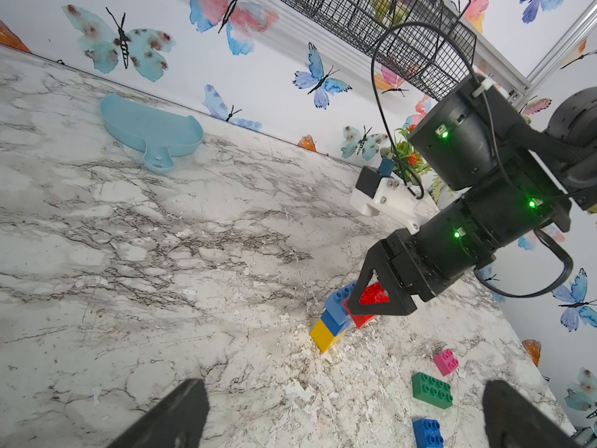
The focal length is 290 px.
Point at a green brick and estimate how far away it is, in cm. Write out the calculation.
Position in the image: (433, 391)
Opposite edges: (412, 383), (452, 398)
Apparent size = √((452 − 412)² + (398 − 383)²) = 43 px
Physical size ≈ 6.9 cm
Distance = focal length × physical size ÷ apparent size = 290 × 6.9 ÷ 43 = 46.5 cm
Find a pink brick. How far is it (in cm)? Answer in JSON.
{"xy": [445, 360], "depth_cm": 49.5}
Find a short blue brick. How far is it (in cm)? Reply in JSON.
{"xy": [336, 305], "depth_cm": 32.8}
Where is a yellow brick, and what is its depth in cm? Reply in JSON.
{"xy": [325, 339], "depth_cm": 38.9}
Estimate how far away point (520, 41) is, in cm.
73.4
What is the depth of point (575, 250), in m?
0.70
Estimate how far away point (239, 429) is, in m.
0.30
